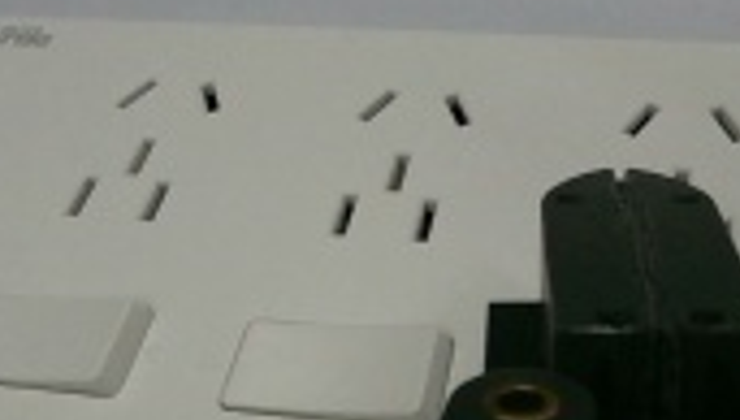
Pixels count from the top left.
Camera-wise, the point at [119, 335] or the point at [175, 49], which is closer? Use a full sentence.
From the camera's viewpoint, the closer of the point at [119, 335] and the point at [175, 49] is the point at [119, 335].
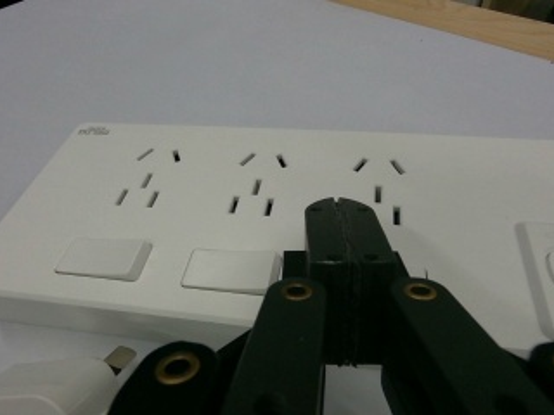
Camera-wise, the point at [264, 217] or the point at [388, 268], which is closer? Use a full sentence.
From the camera's viewpoint, the closer of the point at [264, 217] and the point at [388, 268] is the point at [388, 268].
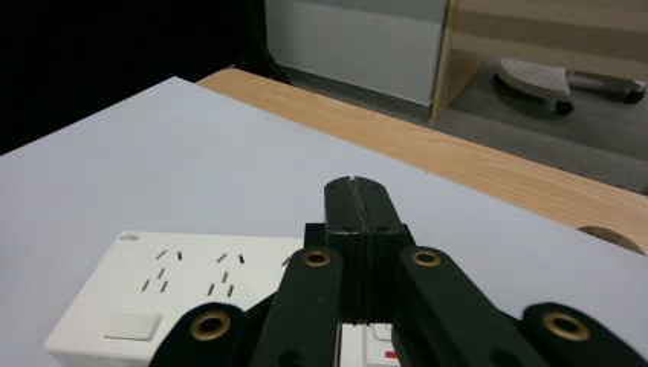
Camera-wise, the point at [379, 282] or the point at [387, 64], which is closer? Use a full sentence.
From the camera's viewpoint, the closer of the point at [379, 282] and the point at [387, 64] is the point at [379, 282].
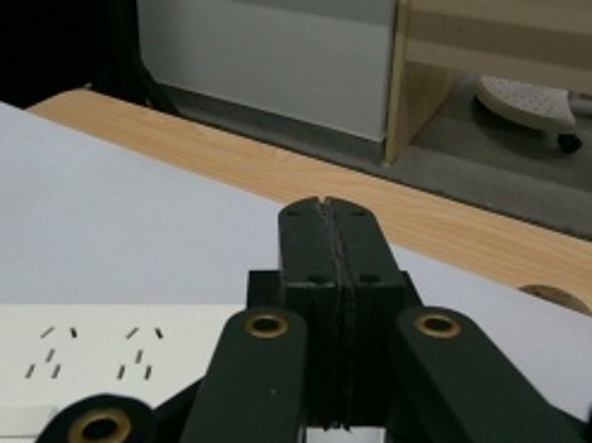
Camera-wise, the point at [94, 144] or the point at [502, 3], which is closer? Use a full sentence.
From the camera's viewpoint, the closer of the point at [94, 144] and the point at [502, 3] is the point at [94, 144].
